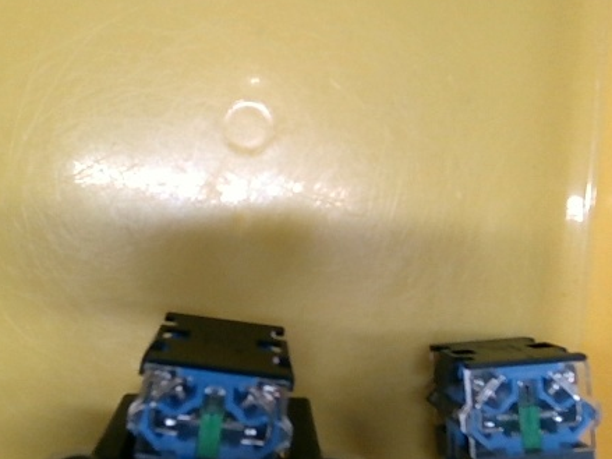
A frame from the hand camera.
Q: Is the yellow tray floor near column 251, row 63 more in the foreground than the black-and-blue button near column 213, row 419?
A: Nope.
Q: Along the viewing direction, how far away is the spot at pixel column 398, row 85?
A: ~17.0 centimetres.
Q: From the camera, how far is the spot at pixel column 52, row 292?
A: ~15.8 centimetres.
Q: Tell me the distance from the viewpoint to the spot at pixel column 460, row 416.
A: ~14.8 centimetres.
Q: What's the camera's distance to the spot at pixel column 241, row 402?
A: ~12.2 centimetres.
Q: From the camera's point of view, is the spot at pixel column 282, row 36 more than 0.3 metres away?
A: Nope.
